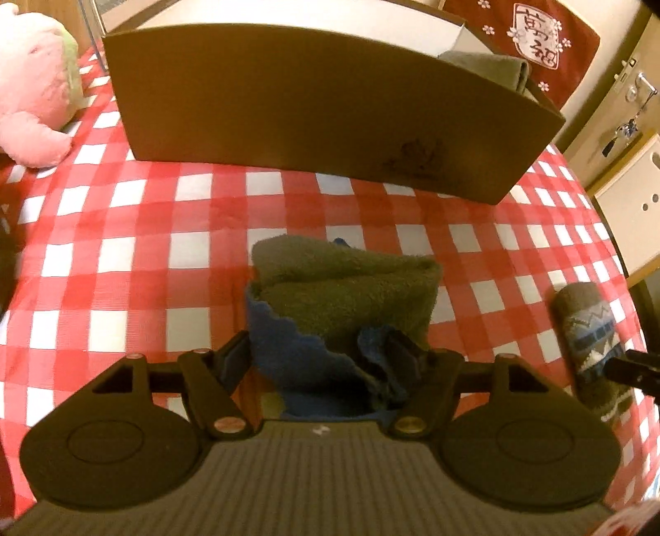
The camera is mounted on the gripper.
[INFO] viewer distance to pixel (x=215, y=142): 0.210 m
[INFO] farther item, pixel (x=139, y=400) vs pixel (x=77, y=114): Pixel (x=77, y=114)
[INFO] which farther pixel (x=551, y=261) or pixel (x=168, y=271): Pixel (x=551, y=261)
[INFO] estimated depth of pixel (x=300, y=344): 0.120 m
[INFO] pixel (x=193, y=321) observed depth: 0.170 m
